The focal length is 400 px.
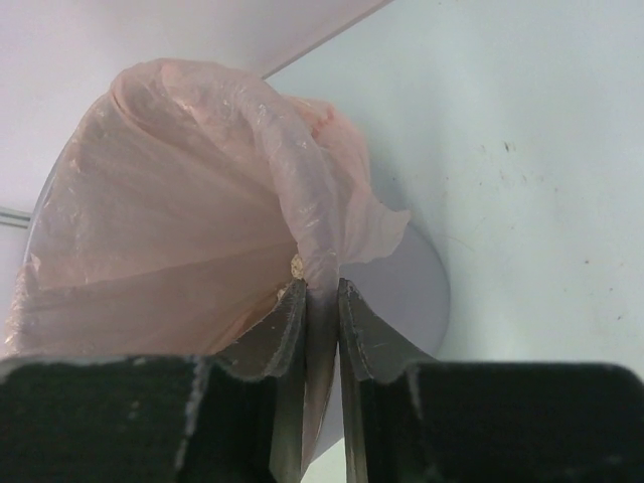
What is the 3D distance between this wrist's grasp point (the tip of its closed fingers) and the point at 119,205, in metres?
0.17

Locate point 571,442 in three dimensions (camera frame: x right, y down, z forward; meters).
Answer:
(0.019, 0.015, 0.030)

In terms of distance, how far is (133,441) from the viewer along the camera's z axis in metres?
0.03

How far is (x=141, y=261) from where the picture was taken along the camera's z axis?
10.30 inches

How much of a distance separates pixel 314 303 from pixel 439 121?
1.170 feet

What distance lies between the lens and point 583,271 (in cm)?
33.1

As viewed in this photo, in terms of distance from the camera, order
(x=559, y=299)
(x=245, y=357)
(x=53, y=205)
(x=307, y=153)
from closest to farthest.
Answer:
(x=245, y=357) < (x=307, y=153) < (x=53, y=205) < (x=559, y=299)

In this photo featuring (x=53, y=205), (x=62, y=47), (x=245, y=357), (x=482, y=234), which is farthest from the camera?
(x=62, y=47)

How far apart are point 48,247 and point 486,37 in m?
0.44

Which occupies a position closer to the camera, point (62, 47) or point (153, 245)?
point (153, 245)

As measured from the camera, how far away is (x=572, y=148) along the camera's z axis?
1.157 ft

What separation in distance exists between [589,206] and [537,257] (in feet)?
0.20

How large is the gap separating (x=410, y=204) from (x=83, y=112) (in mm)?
524

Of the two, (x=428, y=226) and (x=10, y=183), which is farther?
(x=10, y=183)

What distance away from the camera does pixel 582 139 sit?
0.35 meters

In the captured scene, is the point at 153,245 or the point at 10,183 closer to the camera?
the point at 153,245

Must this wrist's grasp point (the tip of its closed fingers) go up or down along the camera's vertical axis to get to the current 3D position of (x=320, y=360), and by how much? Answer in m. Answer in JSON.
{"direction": "down", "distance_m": 0.020}

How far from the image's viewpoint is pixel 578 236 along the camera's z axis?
337 millimetres

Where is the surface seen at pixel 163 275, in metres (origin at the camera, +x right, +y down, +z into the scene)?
(-0.111, 0.021, 0.267)

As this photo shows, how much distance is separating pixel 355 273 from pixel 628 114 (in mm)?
280

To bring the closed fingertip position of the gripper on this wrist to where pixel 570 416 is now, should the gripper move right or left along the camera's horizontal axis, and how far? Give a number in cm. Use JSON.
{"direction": "right", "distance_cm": 2.1}

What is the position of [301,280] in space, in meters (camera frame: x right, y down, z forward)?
(-0.009, 0.013, 0.140)

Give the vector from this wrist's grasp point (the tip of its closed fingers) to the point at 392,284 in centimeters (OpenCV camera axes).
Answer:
(6.8, 2.3, 24.6)

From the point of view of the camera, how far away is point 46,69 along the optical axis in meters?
0.52

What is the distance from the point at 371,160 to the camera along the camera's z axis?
0.46 meters

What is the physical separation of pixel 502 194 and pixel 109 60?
518 millimetres

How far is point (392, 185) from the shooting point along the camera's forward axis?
43.9cm
